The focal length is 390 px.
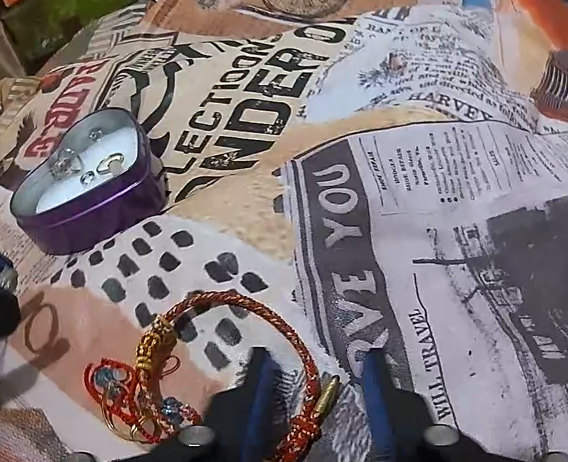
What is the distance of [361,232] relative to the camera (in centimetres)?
15.4

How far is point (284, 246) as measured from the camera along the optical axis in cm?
14.8

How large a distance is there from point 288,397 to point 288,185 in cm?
9.1

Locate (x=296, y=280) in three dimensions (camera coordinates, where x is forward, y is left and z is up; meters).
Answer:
(0.136, -0.004, -0.017)

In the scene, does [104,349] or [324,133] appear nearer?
[104,349]

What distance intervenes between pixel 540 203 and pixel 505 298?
0.190 feet

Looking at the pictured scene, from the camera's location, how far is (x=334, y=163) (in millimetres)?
173

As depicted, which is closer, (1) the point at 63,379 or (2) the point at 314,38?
(1) the point at 63,379

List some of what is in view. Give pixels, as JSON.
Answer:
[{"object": "red bracelet", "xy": [260, 353]}]

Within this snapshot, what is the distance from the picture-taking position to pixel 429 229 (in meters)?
0.160

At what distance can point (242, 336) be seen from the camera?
0.122 metres

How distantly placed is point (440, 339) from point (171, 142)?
211 millimetres

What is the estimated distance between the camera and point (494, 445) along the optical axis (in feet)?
0.307

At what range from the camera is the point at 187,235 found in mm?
153

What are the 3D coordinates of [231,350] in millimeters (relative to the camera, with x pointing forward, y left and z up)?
(120, 17, -37)

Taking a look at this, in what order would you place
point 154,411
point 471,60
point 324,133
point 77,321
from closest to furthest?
point 154,411 → point 77,321 → point 324,133 → point 471,60

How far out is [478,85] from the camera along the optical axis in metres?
0.205

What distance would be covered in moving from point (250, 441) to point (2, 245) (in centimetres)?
24.3
